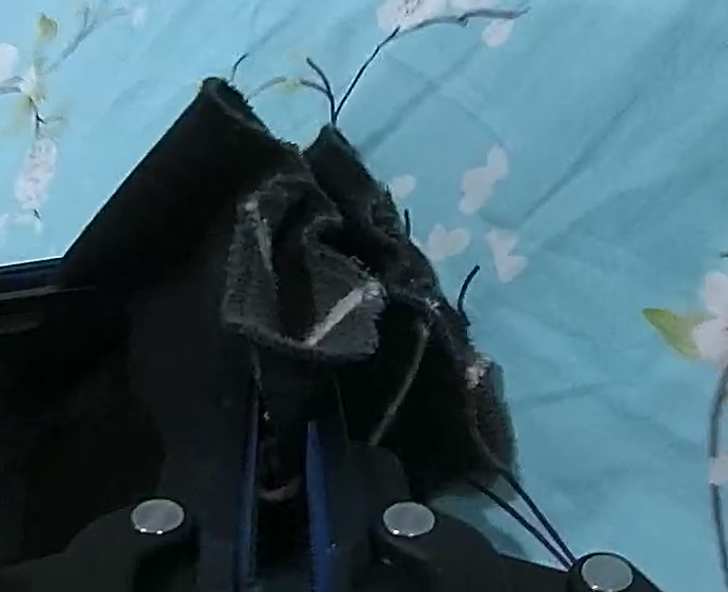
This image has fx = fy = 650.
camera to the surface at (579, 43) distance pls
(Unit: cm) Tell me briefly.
From where the picture was taken, the surface at (579, 43) is about 14.7 cm away.
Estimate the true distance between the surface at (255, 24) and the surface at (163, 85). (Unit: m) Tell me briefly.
Straight-line distance, the surface at (255, 24) to the surface at (163, 85): 0.043 m.
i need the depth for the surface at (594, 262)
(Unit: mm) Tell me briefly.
The surface at (594, 262) lies at roughly 134 mm from the camera.
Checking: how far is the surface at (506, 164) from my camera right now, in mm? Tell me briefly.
The surface at (506, 164) appears at a camera distance of 150 mm.
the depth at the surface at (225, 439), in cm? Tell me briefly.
In this image, the depth of the surface at (225, 439) is roughly 9.5 cm.
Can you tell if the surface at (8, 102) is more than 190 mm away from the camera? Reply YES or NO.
YES.
